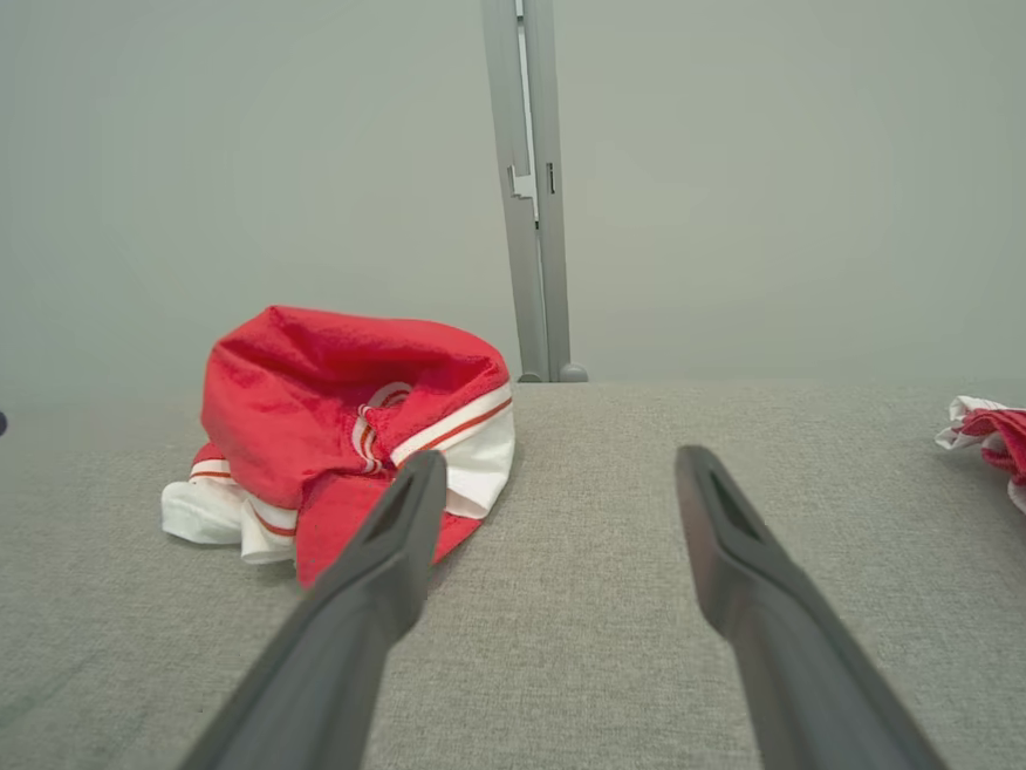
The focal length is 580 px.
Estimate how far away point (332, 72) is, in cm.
65.4
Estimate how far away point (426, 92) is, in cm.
65.4
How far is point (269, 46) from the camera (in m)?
0.649
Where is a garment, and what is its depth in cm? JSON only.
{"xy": [341, 411], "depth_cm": 34.1}
